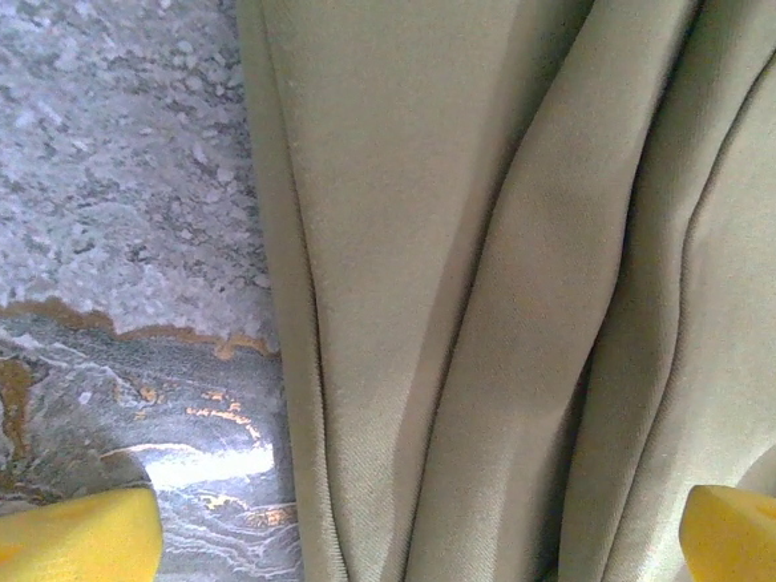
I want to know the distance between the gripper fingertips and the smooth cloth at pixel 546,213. 5.9cm
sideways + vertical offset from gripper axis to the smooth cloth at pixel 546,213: right: 2.3cm and up: 4.8cm
